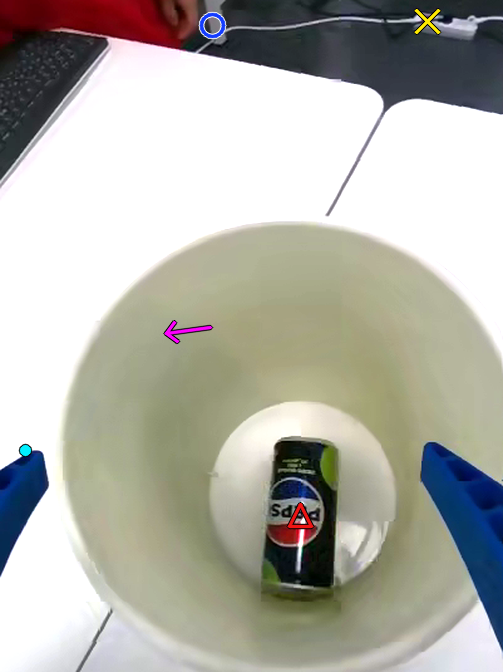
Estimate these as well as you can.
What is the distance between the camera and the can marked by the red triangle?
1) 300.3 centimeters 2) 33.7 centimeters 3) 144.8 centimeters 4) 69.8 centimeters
2
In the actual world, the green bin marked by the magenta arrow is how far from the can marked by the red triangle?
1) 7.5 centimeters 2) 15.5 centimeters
2
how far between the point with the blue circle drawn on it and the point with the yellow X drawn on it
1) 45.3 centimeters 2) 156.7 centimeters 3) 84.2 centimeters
3
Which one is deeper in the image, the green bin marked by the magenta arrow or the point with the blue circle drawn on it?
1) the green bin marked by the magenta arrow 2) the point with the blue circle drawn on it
2
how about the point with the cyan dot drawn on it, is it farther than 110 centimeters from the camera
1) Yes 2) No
2
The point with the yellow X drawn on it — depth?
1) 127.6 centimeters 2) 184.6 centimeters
2
